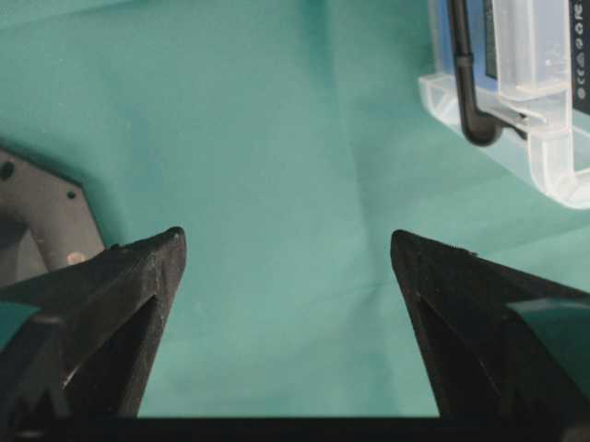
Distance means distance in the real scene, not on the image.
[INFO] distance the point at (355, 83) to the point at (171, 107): 4.9 inches
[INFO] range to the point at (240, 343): 18.4 inches
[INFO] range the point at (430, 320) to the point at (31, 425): 3.6 inches
